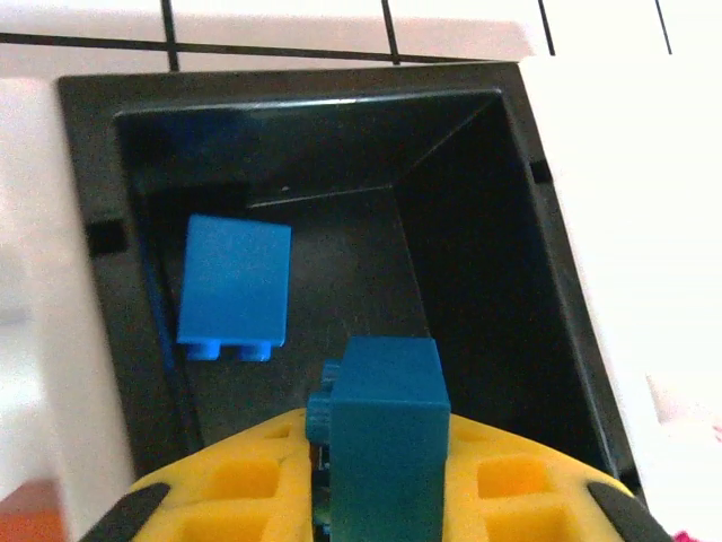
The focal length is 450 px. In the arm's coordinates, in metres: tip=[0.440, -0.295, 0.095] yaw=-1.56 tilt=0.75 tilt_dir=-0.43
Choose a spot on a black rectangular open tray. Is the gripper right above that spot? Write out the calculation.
Black rectangular open tray: pixel (480, 237)
Going straight down, the gripper lands at: (285, 405)
Offset right in the image: about 0.056 m
Offset up in the image: about 0.057 m
Image right, in the arm's axes = (cos(yaw), sin(yaw)) = (cos(-1.56), sin(-1.56)) = (0.011, -1.000)
Image up, in the arm's axes = (-sin(yaw), cos(yaw)) = (1.000, 0.011)
Move = offset right * image right + offset up * image up = 0.056 * (0.011, -1.000) + 0.057 * (1.000, 0.011) = (0.058, -0.055) m
Target = tip + move = (0.440, -0.295) + (0.058, -0.055) = (0.498, -0.350) m
Length of the move = sqrt(0.058^2 + (-0.055)^2) = 0.080 m
Lined up (within 0.02 m)? 0.080 >= 0.02, so no
